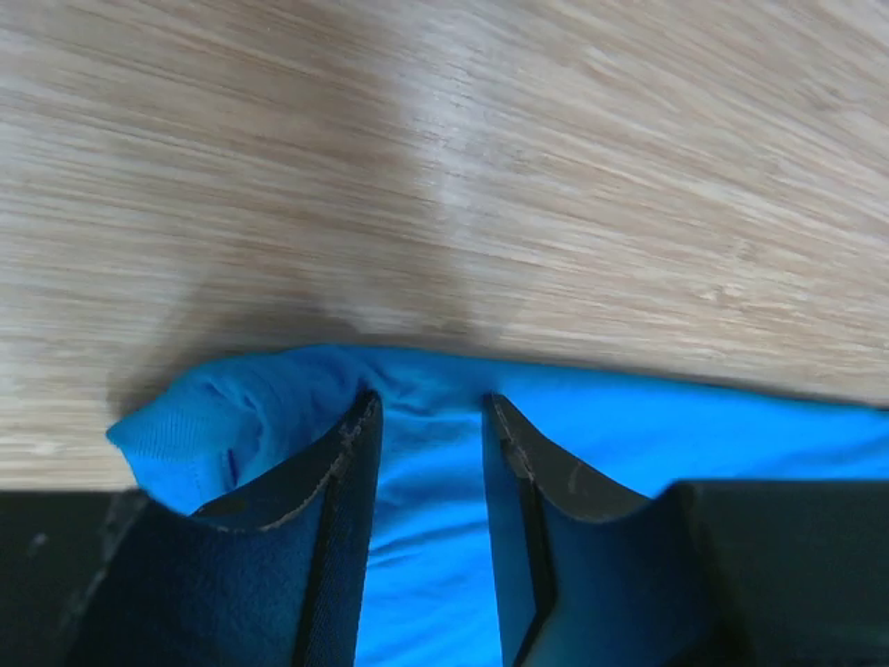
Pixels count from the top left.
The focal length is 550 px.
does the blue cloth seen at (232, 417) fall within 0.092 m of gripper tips Yes.
